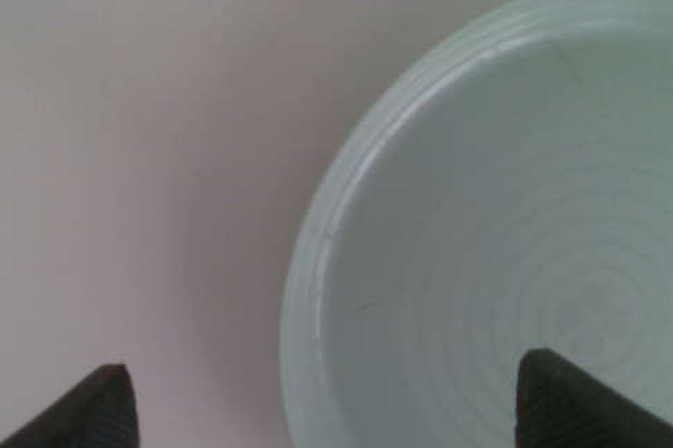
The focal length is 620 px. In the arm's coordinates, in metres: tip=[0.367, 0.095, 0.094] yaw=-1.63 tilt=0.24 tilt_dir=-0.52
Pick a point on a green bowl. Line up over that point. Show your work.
Green bowl: pixel (517, 262)
Going straight down, the gripper lands at: (304, 329)
Gap right in the picture ≈ 0.064 m
Gap up in the picture ≈ 0.015 m
Picture right, in the arm's axes = (cos(yaw), sin(yaw)) = (cos(-1.63), sin(-1.63)) = (-0.059, -0.998)
Picture up, in the arm's axes = (-sin(yaw), cos(yaw)) = (0.998, -0.059)
Move = gap right * picture right + gap up * picture up = 0.064 * (-0.059, -0.998) + 0.015 * (0.998, -0.059) = (0.011, -0.065) m
New position = tip + move = (0.367, 0.095) + (0.011, -0.065) = (0.378, 0.030) m
Length of the move = sqrt(0.011^2 + (-0.065)^2) = 0.066 m
Lined up before the move (within 0.02 m)? 0.066 >= 0.02, so no
